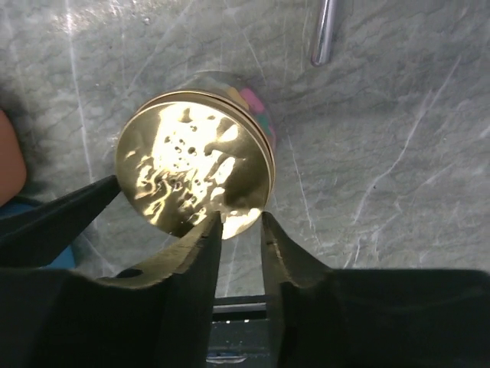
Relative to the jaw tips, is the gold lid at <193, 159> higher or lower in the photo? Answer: higher
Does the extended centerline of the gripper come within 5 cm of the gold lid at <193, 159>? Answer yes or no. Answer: yes
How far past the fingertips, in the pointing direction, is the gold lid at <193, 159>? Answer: approximately 2.1 cm
